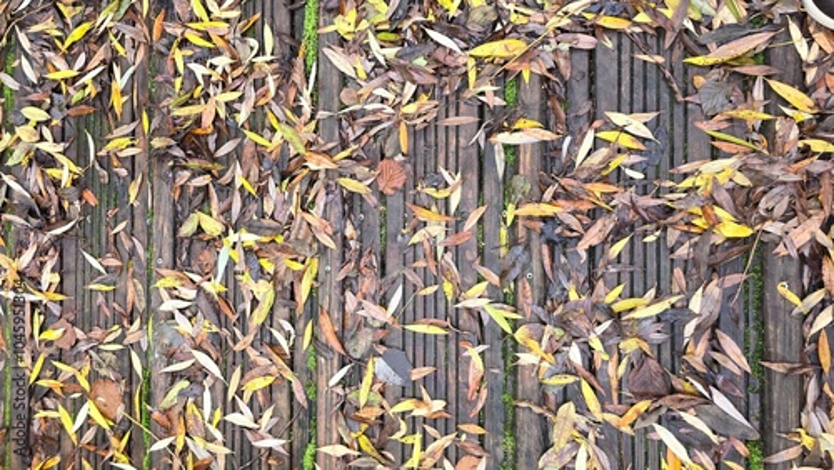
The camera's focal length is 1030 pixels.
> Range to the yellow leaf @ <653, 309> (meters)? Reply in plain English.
Along the camera's viewing axis, the yellow leaf @ <653, 309> is 0.872 meters out.
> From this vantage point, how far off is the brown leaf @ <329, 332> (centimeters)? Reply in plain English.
In camera coordinates, the brown leaf @ <329, 332> has a depth of 92.5 centimeters.
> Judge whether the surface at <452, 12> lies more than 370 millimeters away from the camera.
Yes
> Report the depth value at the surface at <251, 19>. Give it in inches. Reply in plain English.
From the lens, the surface at <251, 19> is about 37.1 inches away.
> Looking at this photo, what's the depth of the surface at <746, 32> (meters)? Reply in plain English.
The surface at <746, 32> sits 0.862 meters from the camera.
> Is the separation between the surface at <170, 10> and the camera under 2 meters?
Yes
